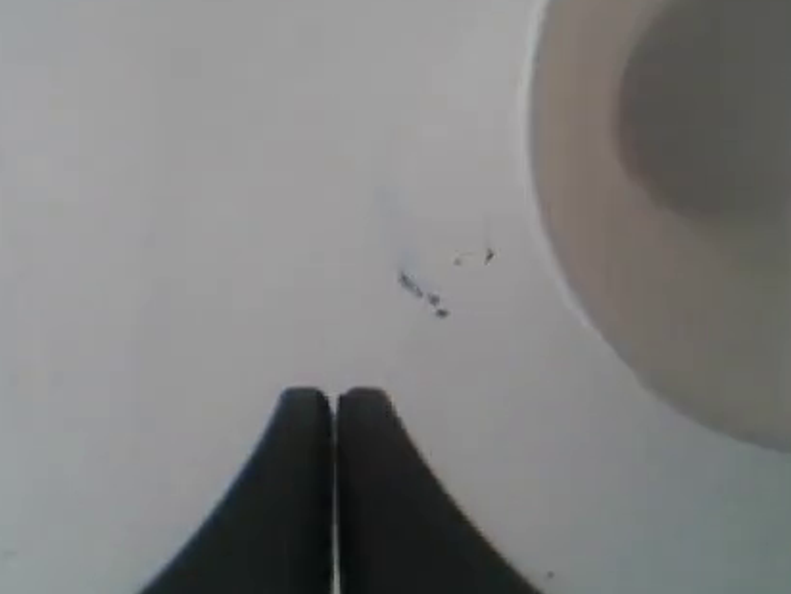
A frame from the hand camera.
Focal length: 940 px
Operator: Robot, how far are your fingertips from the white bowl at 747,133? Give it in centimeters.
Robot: 14.0 cm
